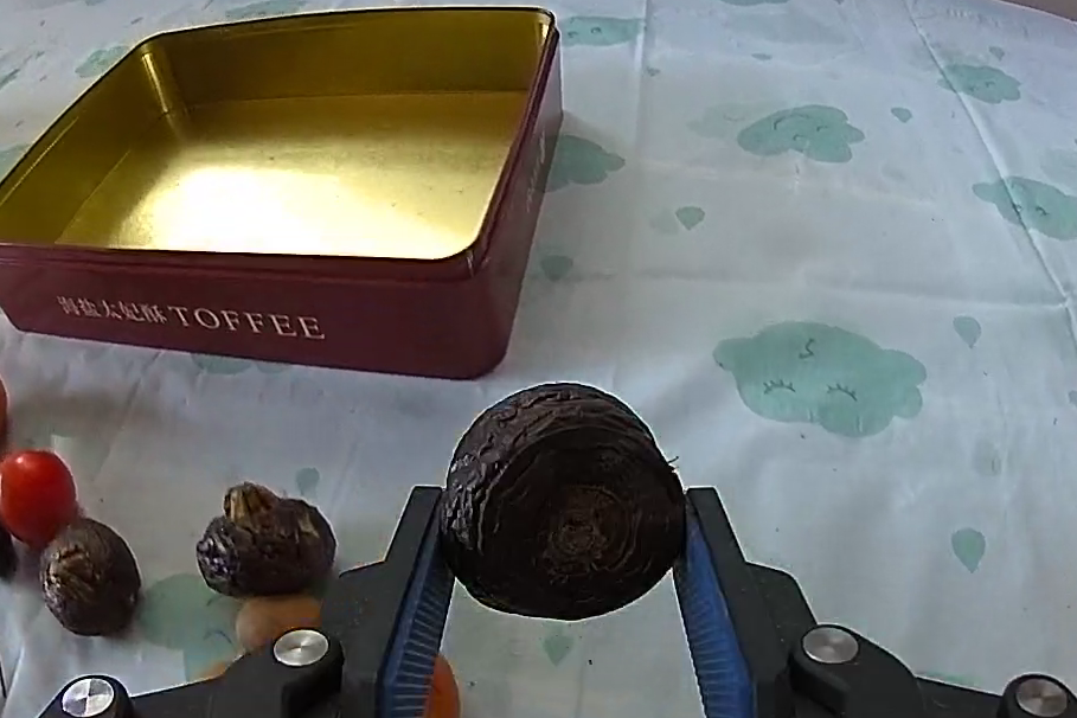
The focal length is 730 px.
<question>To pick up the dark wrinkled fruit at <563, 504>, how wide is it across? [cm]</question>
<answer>3.7 centimetres</answer>
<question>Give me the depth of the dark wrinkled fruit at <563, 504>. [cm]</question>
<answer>10.5 centimetres</answer>
